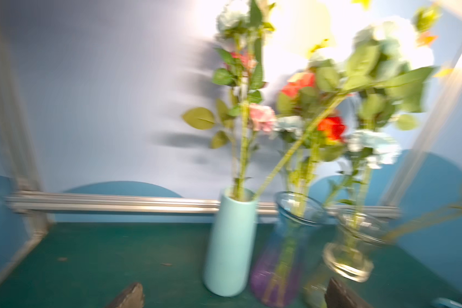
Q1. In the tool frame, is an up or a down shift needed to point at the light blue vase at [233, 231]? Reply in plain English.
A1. For pointing at the light blue vase at [233, 231], the required vertical shift in the gripper's frame is down.

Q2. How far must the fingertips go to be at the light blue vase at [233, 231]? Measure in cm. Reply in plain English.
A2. The light blue vase at [233, 231] sits 23.0 centimeters from the gripper's fingertips.

